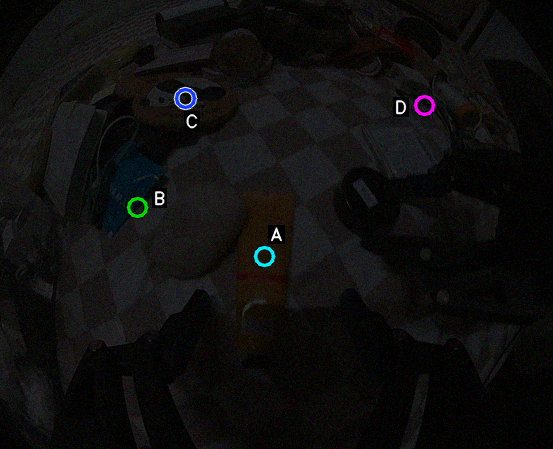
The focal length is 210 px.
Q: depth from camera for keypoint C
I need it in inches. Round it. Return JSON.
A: {"result_in": 5}
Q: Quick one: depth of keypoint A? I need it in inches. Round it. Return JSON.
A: {"result_in": 5}
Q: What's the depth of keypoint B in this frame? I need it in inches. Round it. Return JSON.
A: {"result_in": 5}
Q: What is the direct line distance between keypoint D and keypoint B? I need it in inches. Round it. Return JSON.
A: {"result_in": 15}
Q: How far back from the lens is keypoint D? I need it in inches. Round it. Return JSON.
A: {"result_in": 8}
